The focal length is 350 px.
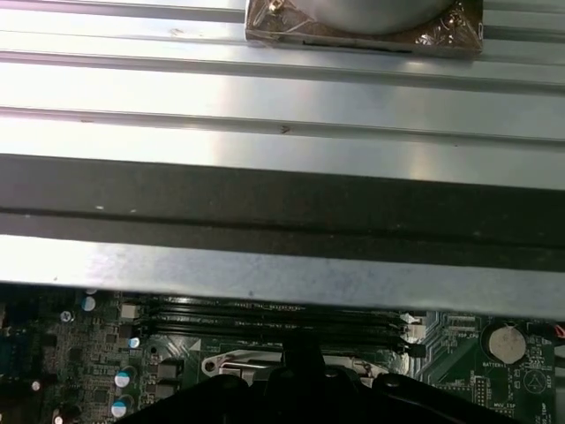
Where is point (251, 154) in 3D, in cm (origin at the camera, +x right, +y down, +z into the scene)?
(-1.9, -4.1, 23.4)

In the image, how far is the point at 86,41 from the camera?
238 millimetres

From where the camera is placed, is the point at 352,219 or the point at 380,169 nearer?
the point at 352,219

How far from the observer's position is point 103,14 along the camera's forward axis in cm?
24.2

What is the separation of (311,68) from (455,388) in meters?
0.214

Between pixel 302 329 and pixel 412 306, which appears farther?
pixel 302 329

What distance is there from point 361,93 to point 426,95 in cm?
4.4

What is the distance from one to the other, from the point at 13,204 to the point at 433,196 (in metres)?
0.060

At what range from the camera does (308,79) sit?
9.37 inches

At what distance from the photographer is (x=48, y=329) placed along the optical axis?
193 mm

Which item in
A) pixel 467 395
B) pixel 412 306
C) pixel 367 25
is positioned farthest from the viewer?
pixel 367 25

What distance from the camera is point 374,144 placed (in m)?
0.234

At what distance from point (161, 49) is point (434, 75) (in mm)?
188

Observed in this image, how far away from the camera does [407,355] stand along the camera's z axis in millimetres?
190

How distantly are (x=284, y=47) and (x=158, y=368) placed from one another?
0.705 ft

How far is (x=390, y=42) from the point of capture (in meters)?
0.232

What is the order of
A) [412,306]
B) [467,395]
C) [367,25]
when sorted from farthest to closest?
[367,25] > [467,395] > [412,306]

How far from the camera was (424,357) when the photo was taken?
17.8 centimetres

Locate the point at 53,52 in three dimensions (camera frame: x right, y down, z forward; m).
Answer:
(-0.155, -0.112, 0.237)

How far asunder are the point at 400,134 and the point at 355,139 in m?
0.031

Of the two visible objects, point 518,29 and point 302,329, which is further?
point 518,29

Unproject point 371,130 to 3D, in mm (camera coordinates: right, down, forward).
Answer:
(61, -58, 235)

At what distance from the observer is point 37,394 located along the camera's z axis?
0.602 ft
